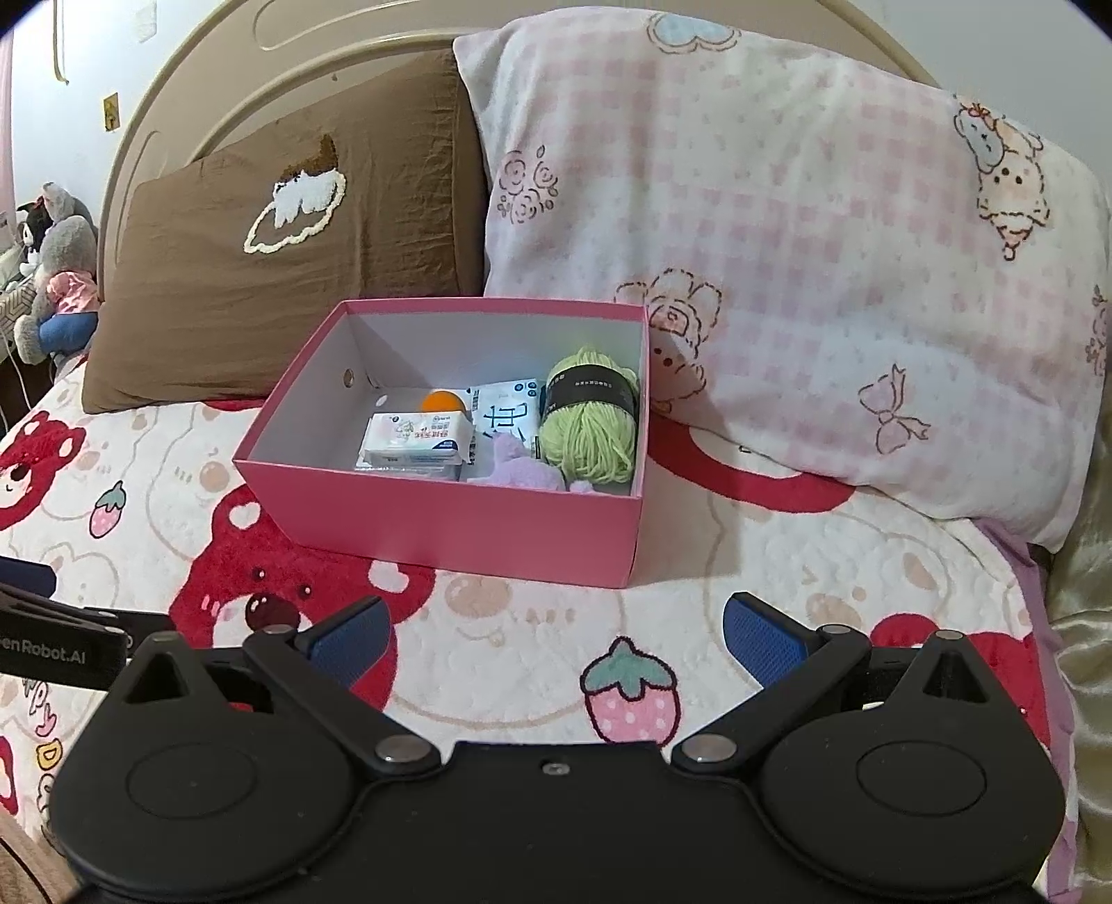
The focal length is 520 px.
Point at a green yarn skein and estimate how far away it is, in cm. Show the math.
Location: (591, 425)
Edge pixels: (543, 410), (639, 424)
Size in the image = sqrt((639 - 543)^2 + (424 - 410)^2) = 97 px
Actual size: about 7.5 cm
Depth = focal length * actual size / size in the image = 520 * 7.5 / 97 = 40.2 cm
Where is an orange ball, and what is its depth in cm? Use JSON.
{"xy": [443, 402], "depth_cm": 44.3}
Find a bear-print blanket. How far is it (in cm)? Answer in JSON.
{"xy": [800, 592], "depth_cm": 34.7}
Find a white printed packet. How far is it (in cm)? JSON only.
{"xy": [511, 414], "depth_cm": 44.1}
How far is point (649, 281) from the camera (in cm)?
41.0
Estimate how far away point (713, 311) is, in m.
0.40
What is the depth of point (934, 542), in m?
0.36
